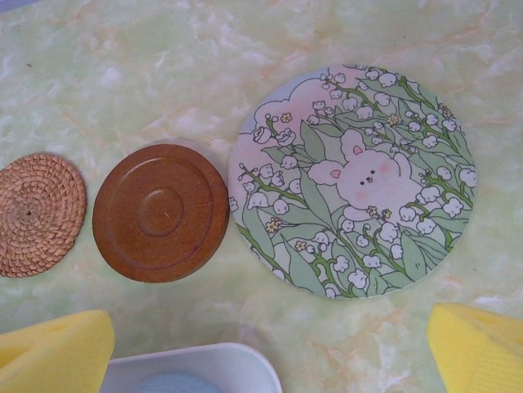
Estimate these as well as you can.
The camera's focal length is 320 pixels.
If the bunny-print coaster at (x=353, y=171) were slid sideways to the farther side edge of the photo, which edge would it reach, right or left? left
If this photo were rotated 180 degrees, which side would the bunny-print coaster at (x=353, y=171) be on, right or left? left
